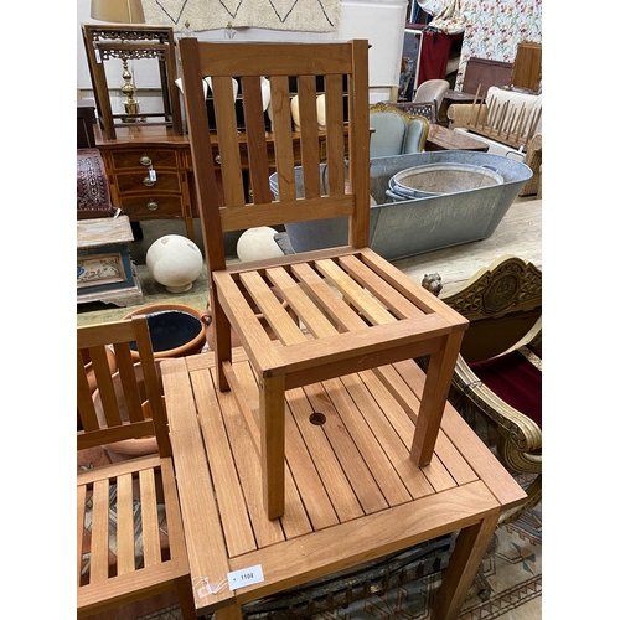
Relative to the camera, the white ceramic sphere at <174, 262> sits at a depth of 10.2 ft.
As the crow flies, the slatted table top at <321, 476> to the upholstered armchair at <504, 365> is 3.0 ft.
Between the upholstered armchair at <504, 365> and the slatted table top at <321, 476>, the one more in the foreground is the slatted table top.
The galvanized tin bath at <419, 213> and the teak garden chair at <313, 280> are 2.5 ft apart.
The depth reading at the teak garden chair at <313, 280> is 5.1 ft.
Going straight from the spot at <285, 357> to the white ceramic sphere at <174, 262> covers 6.4 ft.
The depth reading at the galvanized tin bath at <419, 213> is 7.0 ft.
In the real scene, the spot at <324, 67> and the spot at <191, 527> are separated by 3.8 ft, point to point.
